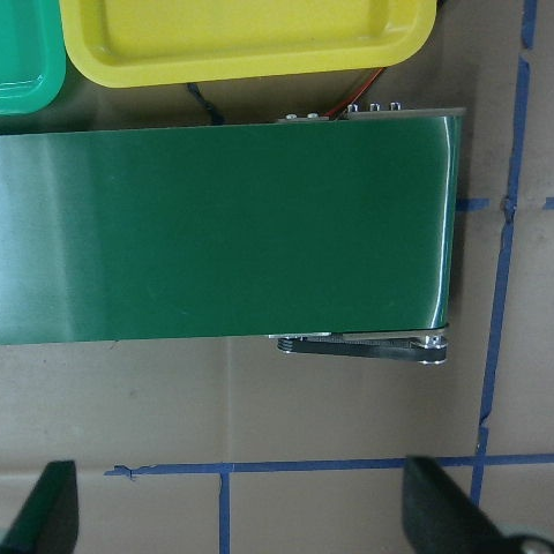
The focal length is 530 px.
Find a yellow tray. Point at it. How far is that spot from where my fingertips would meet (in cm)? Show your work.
Where the fingertips would meet: at (238, 474), depth ≈ 16.0 cm
Yellow tray: at (127, 43), depth ≈ 40.3 cm
Forward = object depth - fingertip depth = 40.3 - 16.0 = 24.3 cm
Right of the fingertips ≈ -6.7 cm
Down from the fingertips ≈ -23.4 cm
Total distance = sqrt(forward^2 + right^2 + down^2) = sqrt(24.3^2 + (-6.7)^2 + (-23.4)^2) = 34.4 cm
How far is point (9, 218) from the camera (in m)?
0.368
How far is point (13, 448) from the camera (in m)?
0.494
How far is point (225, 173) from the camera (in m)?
0.360
